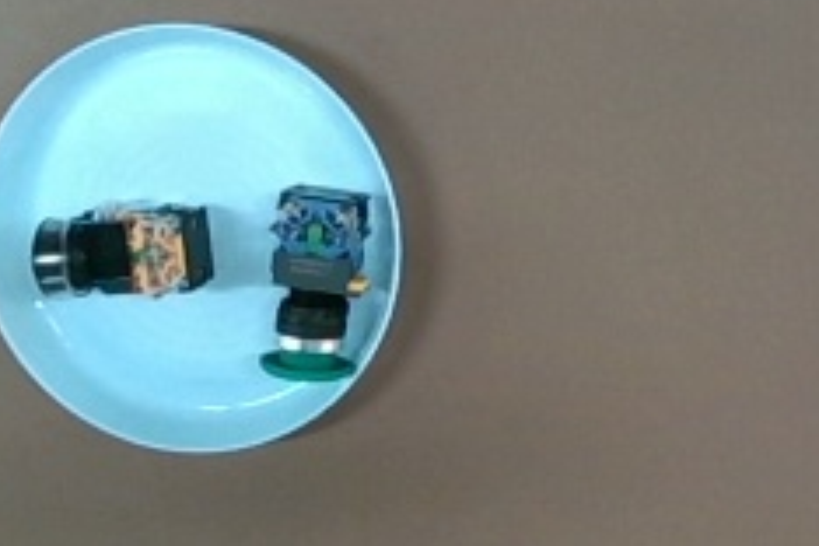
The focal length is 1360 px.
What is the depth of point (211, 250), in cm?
58.5
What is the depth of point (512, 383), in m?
0.587
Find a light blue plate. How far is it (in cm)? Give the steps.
Pixel: (176, 113)
Opposite edges: (185, 26), (185, 449)
Apparent size = 449 - 26 = 423 px
True size ~ 18.3 cm
Depth = focal length * true size / apparent size = 1360 * 18.3 / 423 = 58.8 cm
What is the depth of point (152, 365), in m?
0.595
